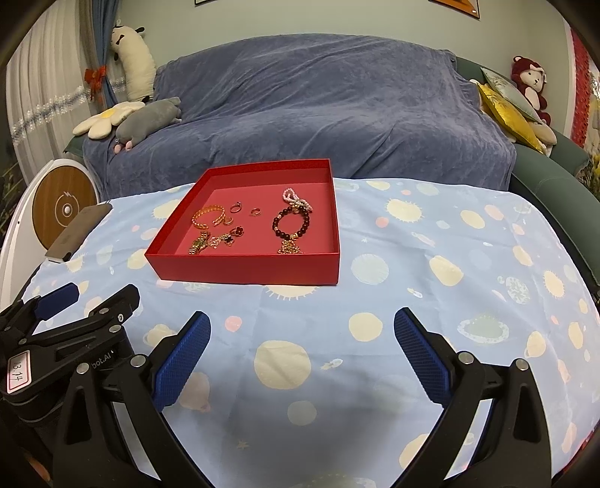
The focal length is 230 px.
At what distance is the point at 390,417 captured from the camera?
14.4 centimetres

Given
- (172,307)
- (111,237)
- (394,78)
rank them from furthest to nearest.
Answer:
(394,78) > (111,237) > (172,307)

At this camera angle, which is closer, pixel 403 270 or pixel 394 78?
pixel 403 270

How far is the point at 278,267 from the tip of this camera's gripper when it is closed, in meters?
0.114

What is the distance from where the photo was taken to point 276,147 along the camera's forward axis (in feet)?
2.646

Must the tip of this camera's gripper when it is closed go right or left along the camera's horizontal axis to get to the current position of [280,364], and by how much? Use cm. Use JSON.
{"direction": "left", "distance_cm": 2.0}

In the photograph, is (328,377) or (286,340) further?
(286,340)

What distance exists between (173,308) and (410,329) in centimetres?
25.7

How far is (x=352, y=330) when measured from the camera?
0.704 feet

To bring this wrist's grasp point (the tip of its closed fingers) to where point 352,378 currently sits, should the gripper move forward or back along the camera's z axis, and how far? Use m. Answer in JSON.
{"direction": "forward", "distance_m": 0.048}

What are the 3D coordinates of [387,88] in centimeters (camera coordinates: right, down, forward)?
(46.7, -82.4, 96.3)

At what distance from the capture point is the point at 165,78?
1.097 metres

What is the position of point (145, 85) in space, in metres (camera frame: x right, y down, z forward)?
(-1.166, -1.190, 1.135)

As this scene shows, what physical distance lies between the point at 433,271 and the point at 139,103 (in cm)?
169.1

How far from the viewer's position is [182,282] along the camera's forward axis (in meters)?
0.271

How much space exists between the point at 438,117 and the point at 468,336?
3.474ft

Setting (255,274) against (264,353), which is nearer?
(264,353)

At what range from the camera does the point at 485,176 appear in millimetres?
741

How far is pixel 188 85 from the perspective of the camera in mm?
1120

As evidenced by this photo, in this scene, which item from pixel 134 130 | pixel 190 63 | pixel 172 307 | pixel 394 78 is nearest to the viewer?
pixel 172 307

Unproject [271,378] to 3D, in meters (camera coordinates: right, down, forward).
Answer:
(-0.026, 0.122, 0.182)

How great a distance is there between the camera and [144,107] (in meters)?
0.905

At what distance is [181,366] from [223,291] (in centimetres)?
19.8

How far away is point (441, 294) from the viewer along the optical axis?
0.750ft

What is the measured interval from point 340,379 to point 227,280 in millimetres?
167

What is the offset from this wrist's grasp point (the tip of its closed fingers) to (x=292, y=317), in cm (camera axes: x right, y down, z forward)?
(-0.9, 3.9, 10.1)

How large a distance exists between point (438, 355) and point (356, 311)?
17.2cm
